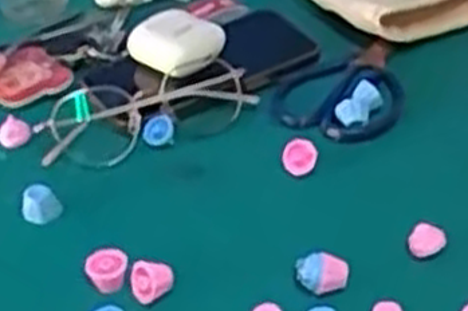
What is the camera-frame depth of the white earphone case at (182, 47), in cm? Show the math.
Edges: (125, 43), (225, 43)
True size parallel to the image plane ~ 6.4 cm
Apparent size = 225 - 125 = 100 px
Focal length ~ 1010 px
Distance from the camera = focal length * true size / apparent size = 1010 * 6.4 / 100 = 64.6 cm
